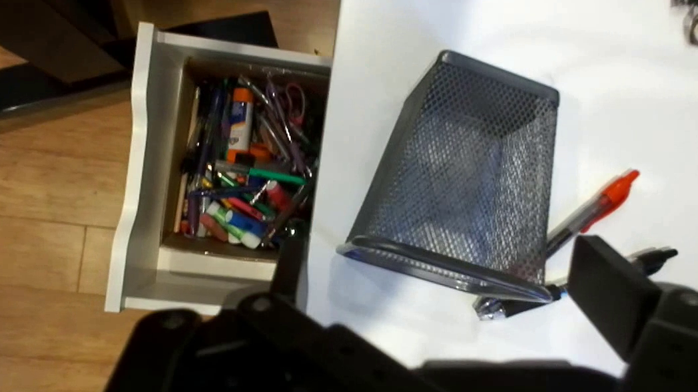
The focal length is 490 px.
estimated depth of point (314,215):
12.6 in
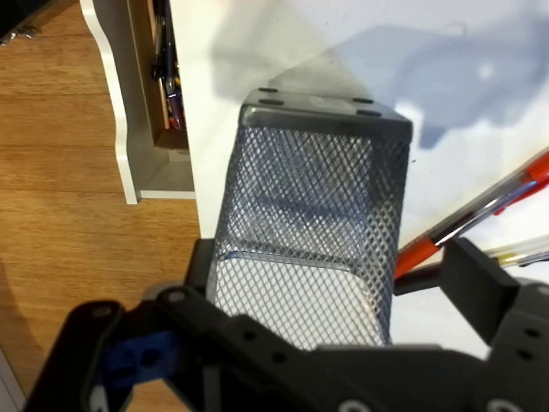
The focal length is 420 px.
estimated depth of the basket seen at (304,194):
7.0 in
